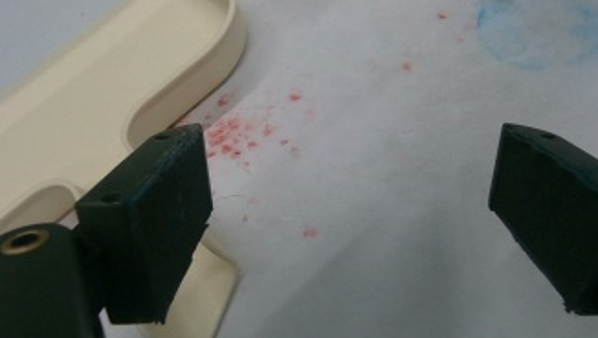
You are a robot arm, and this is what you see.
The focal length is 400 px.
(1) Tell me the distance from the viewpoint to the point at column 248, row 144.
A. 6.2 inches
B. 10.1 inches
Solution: A
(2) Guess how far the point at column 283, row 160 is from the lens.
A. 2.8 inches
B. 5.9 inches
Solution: B
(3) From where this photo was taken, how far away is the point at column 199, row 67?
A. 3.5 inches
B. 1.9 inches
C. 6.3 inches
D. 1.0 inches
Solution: C
